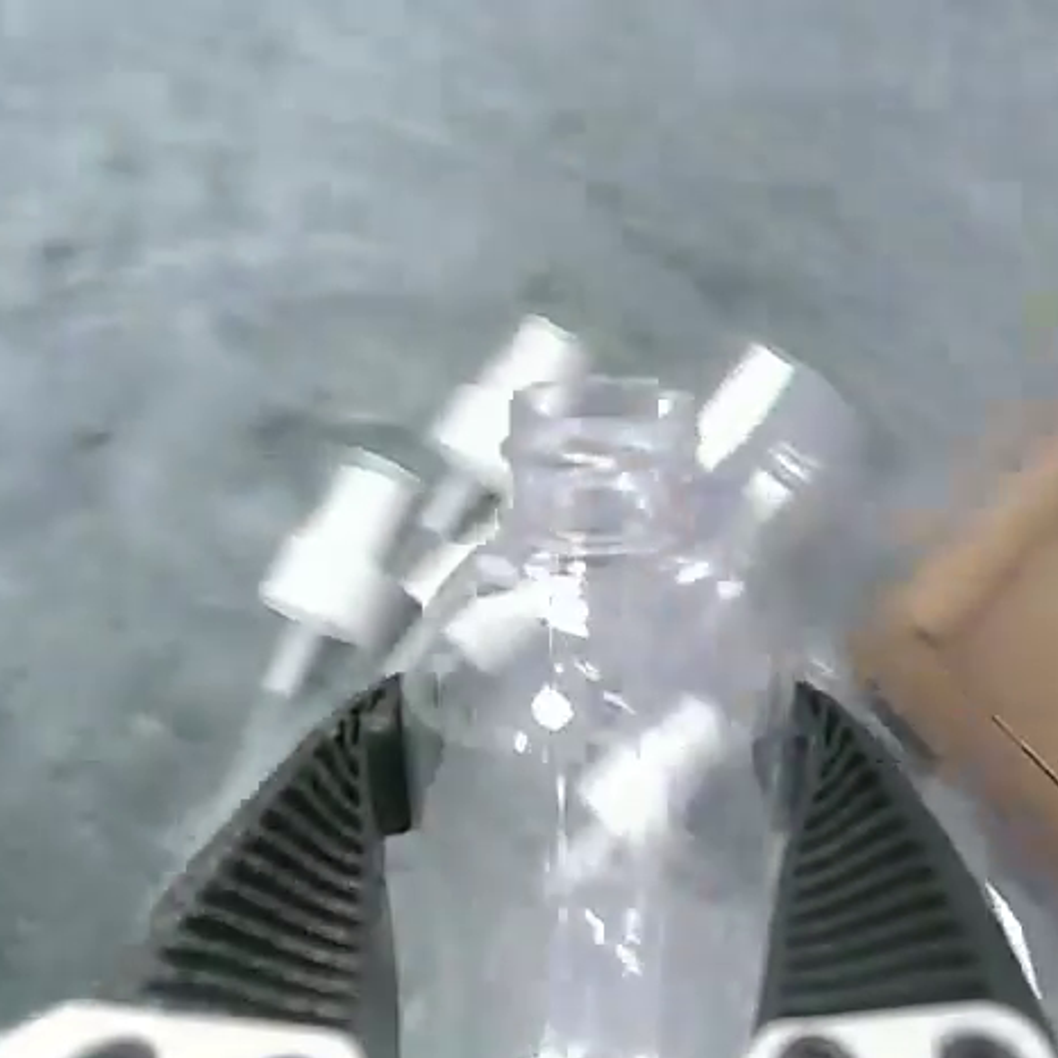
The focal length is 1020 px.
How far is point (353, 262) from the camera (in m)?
0.266
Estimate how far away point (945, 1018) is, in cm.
7.9
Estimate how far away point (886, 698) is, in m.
0.263
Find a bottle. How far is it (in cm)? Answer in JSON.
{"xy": [568, 693], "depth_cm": 12.4}
